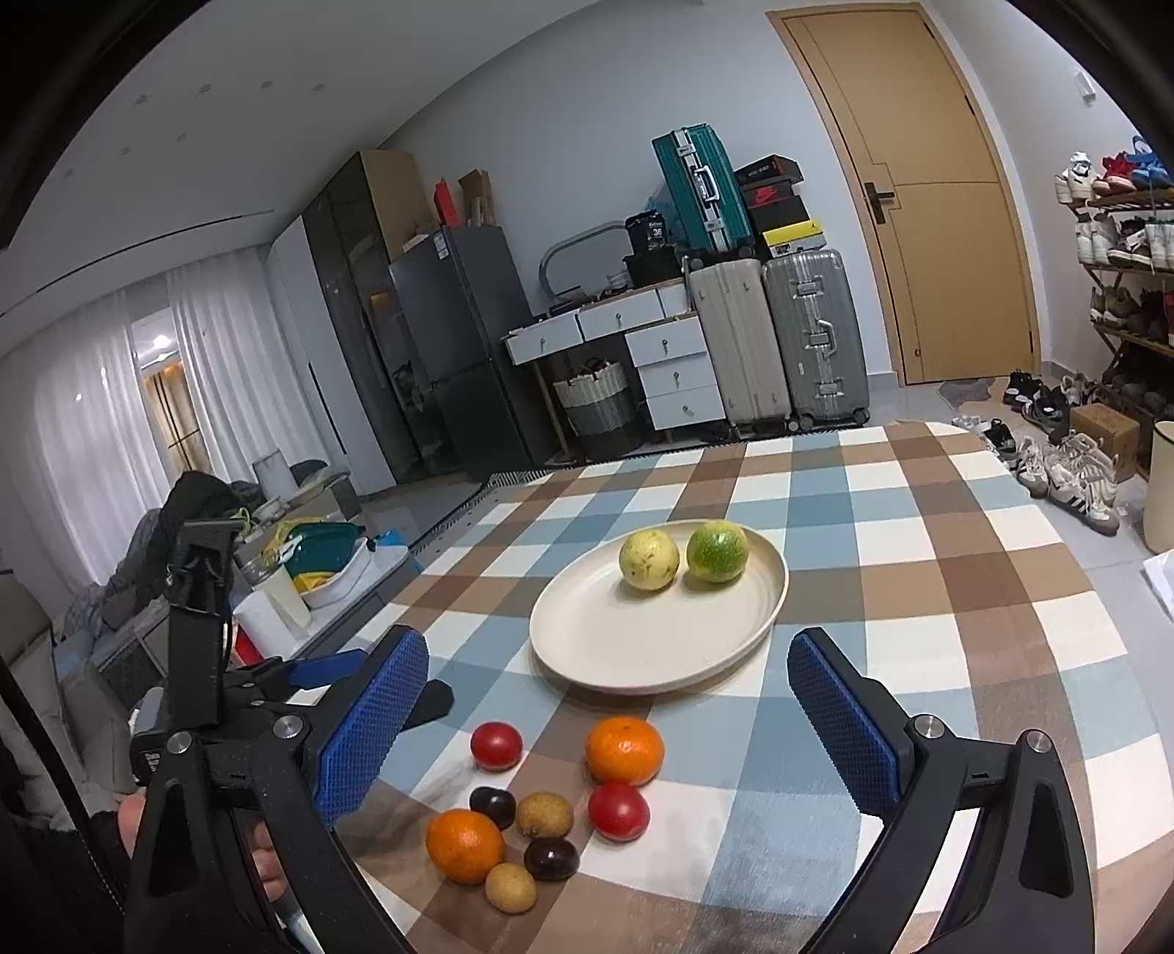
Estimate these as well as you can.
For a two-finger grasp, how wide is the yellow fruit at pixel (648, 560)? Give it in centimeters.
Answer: About 5.1 cm.
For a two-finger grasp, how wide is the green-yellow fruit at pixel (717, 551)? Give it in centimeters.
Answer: About 4.9 cm.
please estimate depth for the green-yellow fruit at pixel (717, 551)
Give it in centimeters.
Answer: 33.0 cm from the camera.
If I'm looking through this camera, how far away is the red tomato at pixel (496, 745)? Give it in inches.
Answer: Maybe 9.5 in.
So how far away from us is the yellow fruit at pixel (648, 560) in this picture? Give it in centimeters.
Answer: 34.8 cm.
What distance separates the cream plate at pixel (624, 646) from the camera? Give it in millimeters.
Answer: Maybe 321 mm.
